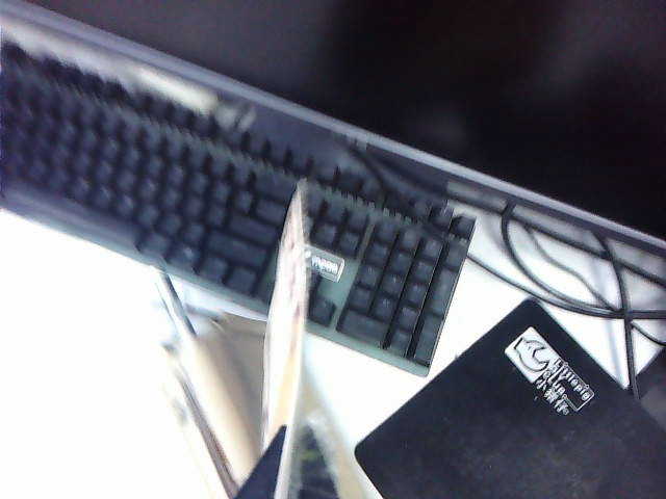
<question>is the keyboard at (209, 218) closer than 30 cm to the camera
[A] No [B] Yes</question>
<answer>[A] No</answer>
<question>How far does the camera sit from the black mat at (520, 417)?
[A] 12.7 cm [B] 7.2 cm [C] 22.3 cm [D] 39.3 cm</question>
<answer>[D] 39.3 cm</answer>
<question>Estimate the distance from the camera to the point at (76, 204).
[A] 83.2 cm [B] 37.5 cm [C] 55.8 cm [D] 25.2 cm</question>
<answer>[B] 37.5 cm</answer>
<question>What's the camera's distance to the point at (638, 141)?
[A] 14.2 cm [B] 8.5 cm [C] 39.0 cm [D] 23.5 cm</question>
<answer>[D] 23.5 cm</answer>
<question>I'd like the distance from the camera to the point at (563, 186).
[A] 43.5 cm [B] 28.2 cm</question>
<answer>[B] 28.2 cm</answer>
<question>the depth at the point at (317, 143)?
[A] 59.8 cm [B] 41.5 cm</question>
<answer>[B] 41.5 cm</answer>
<question>Find the depth of the point at (370, 199).
[A] 64.1 cm [B] 38.9 cm</question>
<answer>[B] 38.9 cm</answer>
